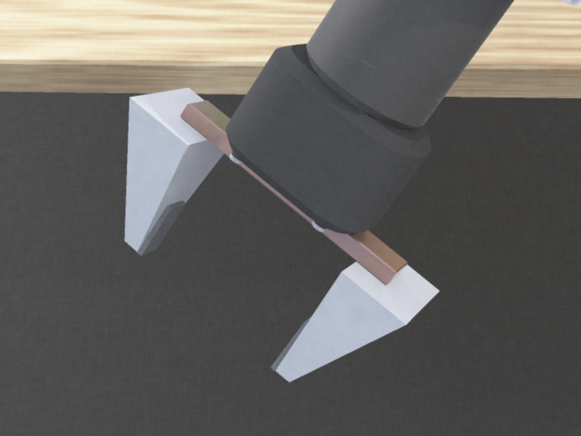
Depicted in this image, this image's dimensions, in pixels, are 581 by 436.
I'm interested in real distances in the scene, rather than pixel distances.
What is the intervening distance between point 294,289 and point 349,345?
99.1 centimetres

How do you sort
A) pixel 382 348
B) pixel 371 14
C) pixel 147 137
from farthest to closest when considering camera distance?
pixel 382 348, pixel 147 137, pixel 371 14

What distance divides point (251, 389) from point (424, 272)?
263mm

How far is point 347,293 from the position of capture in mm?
326

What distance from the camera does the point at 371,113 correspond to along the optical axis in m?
0.315

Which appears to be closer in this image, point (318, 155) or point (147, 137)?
point (318, 155)

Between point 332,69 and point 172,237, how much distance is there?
1077 mm

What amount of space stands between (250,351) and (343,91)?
0.990m

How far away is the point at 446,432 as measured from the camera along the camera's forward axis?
1.214m

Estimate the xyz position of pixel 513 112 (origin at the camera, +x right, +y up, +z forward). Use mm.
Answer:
(306, 144, 1459)

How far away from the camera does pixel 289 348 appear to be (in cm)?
35.3

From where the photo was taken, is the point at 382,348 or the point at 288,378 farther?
the point at 382,348

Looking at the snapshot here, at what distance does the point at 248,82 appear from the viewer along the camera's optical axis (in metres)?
0.630

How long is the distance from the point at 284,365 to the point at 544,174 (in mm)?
1106

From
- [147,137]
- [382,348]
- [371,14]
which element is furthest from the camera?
[382,348]

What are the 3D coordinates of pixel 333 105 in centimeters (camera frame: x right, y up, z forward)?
(1.3, 3.4, 31.5)

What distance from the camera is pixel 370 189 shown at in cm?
31.9

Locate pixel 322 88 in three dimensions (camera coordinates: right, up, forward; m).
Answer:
(0.009, 0.039, 0.317)

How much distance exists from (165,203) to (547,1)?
14.15 inches

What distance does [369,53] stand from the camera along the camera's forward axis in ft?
1.005

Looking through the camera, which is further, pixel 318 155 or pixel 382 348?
pixel 382 348

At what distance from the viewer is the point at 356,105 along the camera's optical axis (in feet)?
1.031

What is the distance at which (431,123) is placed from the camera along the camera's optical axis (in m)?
1.456
